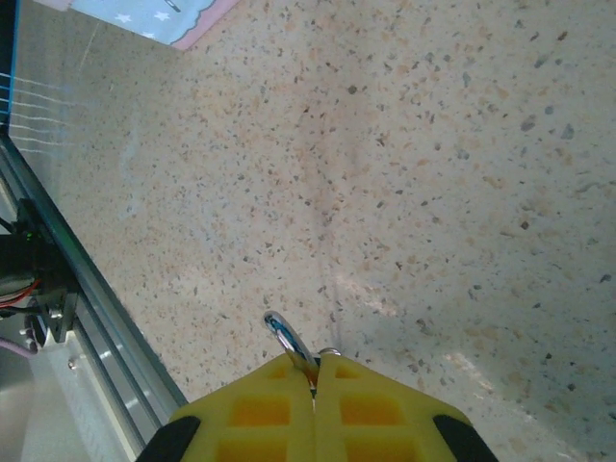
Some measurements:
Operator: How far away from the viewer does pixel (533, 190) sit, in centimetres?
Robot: 10.2 centimetres.
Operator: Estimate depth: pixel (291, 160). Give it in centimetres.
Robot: 16.2 centimetres.
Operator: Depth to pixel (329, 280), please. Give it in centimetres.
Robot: 14.8 centimetres.
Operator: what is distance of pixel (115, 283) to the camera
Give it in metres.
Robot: 0.285 metres.
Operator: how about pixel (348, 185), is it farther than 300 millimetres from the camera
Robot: No.
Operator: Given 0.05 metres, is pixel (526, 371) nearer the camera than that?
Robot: No.
